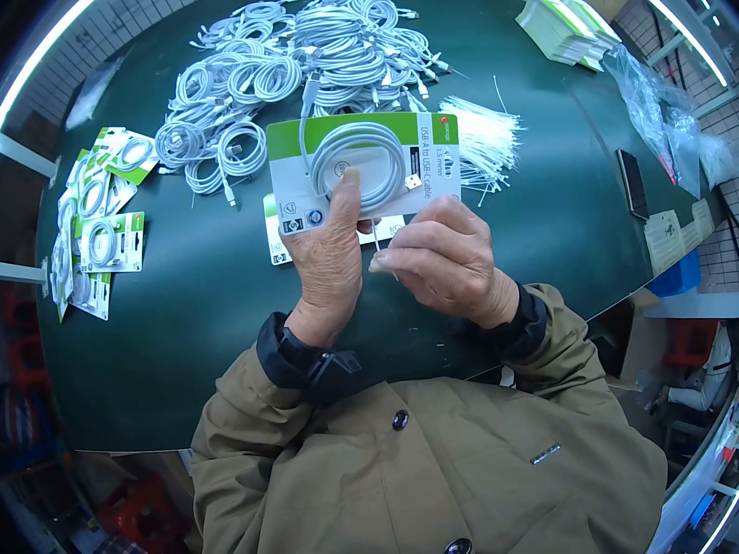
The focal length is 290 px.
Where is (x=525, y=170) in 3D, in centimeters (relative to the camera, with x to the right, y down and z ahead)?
(25.0, -17.7, 39.4)

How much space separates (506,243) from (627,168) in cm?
40.4

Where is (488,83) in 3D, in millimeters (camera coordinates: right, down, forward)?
(215, -365, 410)

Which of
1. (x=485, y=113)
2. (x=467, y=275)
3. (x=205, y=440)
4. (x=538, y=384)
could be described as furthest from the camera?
(x=485, y=113)

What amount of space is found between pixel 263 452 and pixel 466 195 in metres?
0.432

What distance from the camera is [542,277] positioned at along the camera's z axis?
37.7 centimetres

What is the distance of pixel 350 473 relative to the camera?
20.3 centimetres

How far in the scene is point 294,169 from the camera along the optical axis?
227 millimetres

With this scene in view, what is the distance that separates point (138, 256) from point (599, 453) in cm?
65.0

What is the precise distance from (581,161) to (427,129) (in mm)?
388

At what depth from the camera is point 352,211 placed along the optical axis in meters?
0.234

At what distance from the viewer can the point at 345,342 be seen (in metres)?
0.370

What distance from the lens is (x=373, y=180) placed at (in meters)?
0.249

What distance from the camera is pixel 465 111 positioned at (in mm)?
390

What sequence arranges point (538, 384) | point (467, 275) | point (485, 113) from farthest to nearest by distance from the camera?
1. point (485, 113)
2. point (538, 384)
3. point (467, 275)

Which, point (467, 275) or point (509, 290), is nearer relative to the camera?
point (467, 275)

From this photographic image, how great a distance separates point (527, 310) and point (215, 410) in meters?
0.362

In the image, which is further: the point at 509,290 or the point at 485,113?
the point at 485,113

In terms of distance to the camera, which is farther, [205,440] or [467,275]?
[205,440]

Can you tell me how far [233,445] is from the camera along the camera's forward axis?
24.5cm

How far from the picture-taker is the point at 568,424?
0.205 meters

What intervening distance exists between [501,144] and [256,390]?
0.467 meters

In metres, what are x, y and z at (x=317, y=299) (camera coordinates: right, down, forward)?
(-0.046, 0.020, 0.252)
